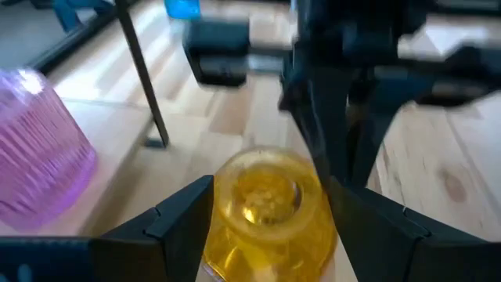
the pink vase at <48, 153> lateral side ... left
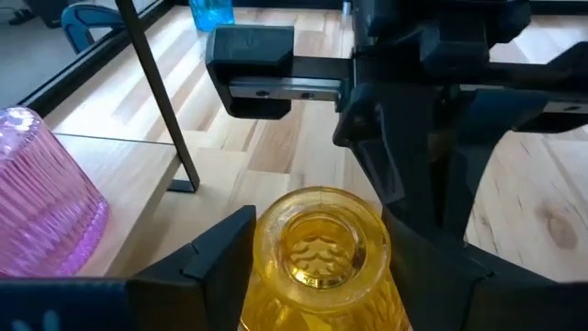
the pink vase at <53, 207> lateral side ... left
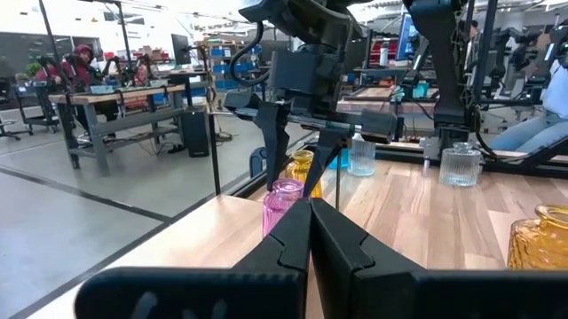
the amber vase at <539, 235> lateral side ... right
